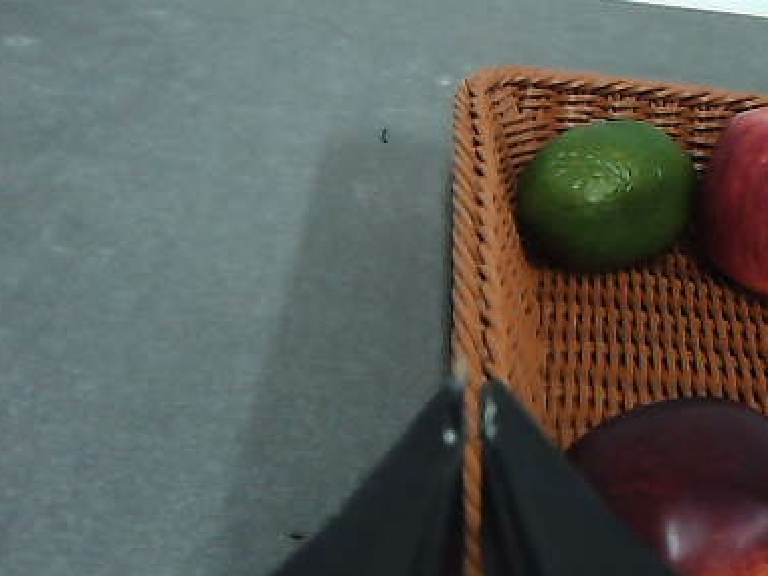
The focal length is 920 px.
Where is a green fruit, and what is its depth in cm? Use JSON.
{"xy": [605, 193], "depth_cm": 34.1}
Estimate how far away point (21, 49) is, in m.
0.512
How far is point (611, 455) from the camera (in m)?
0.213
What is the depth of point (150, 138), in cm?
44.4
